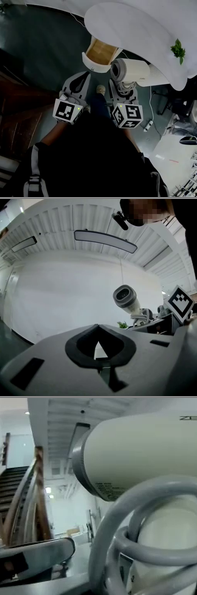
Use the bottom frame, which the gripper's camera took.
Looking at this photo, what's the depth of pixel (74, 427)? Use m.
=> About 2.371 meters.
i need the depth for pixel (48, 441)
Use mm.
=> About 2693 millimeters.
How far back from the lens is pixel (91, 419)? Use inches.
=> About 85.3 inches.
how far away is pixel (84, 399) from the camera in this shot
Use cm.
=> About 167.9 centimeters.
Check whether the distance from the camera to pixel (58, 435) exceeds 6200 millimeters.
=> No.
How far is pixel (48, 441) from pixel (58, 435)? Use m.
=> About 0.307 meters.
